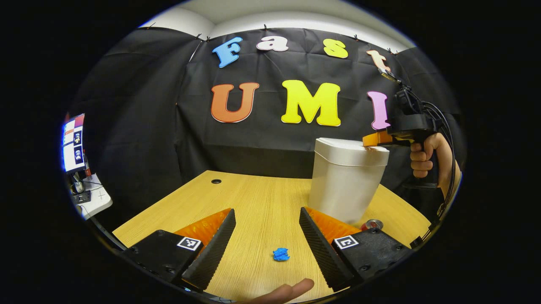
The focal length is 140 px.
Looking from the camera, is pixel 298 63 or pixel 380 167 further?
pixel 298 63

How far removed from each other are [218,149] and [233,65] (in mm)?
592

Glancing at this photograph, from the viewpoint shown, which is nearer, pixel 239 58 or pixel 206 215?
pixel 206 215

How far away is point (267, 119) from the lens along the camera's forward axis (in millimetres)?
667

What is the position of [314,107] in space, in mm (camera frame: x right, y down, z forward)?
(237, -280, 637)

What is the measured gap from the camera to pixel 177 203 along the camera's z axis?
1.159 ft

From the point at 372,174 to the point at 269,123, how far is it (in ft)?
1.766

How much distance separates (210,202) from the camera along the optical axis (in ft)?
1.345

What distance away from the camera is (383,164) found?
238 millimetres

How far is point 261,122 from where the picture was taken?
0.669m

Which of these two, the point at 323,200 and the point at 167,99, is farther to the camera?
the point at 167,99

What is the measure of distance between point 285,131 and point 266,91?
0.266 m

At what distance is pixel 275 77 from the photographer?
0.631 m

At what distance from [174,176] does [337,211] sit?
0.850m

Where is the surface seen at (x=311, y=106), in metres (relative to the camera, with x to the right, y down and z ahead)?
(0.219, -0.290, 0.637)

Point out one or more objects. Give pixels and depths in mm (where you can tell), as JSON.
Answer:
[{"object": "red pop can", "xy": [372, 224]}, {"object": "pale wooden desk", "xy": [253, 198], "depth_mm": 468}, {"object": "white plastic garbage bin", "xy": [344, 182], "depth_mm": 258}, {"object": "small blue crumpled paper", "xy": [280, 254]}]

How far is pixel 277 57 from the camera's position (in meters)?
0.605

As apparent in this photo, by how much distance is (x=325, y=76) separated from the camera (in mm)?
598
